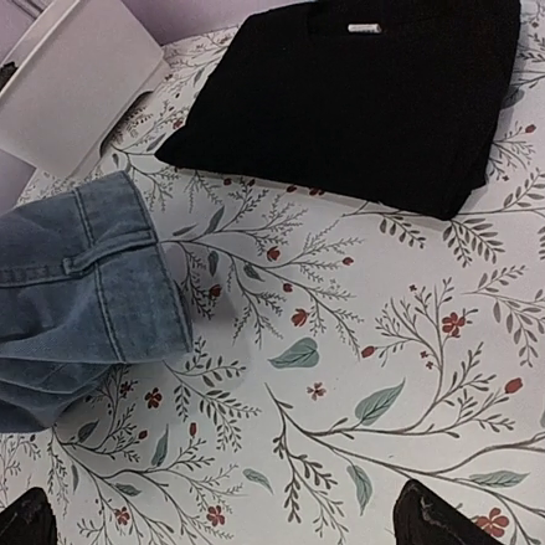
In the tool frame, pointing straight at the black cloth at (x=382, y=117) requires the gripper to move up.
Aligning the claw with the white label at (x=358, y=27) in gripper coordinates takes 12.5 cm right and 17.1 cm up.
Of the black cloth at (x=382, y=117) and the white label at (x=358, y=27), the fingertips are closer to the black cloth.
